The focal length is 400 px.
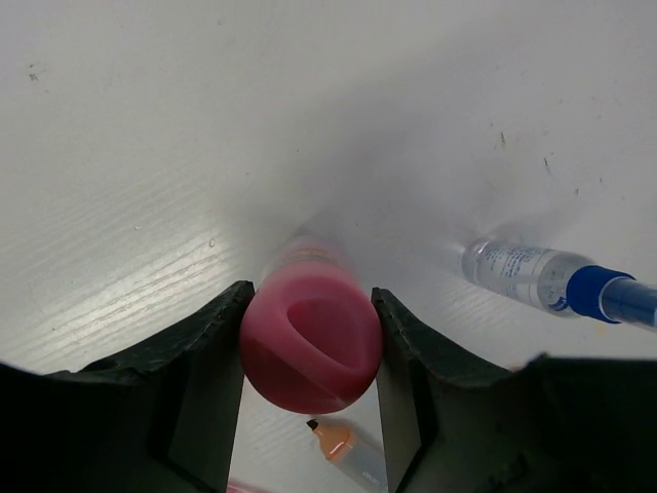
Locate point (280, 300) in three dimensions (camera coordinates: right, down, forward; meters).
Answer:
(-0.014, 0.014, 0.115)

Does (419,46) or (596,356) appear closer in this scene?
(419,46)

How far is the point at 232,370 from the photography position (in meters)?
0.12

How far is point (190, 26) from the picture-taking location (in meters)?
0.23

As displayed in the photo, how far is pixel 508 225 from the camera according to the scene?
267 mm

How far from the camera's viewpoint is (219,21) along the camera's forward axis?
22.7 centimetres

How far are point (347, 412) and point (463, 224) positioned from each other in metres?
0.14

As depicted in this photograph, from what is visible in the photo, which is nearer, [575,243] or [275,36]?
[275,36]

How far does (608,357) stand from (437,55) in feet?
0.80

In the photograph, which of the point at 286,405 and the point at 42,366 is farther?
the point at 42,366

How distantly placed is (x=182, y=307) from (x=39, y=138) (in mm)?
122

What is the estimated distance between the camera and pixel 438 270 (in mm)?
262

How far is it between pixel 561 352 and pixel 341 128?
21.8cm

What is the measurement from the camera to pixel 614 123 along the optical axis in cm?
27.0

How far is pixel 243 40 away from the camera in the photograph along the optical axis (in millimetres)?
230

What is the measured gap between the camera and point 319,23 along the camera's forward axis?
236mm

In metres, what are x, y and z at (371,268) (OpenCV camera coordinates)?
(0.027, 0.012, 0.255)

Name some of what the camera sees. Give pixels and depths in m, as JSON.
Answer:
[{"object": "pink-capped bottle", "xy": [310, 340], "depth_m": 0.114}]
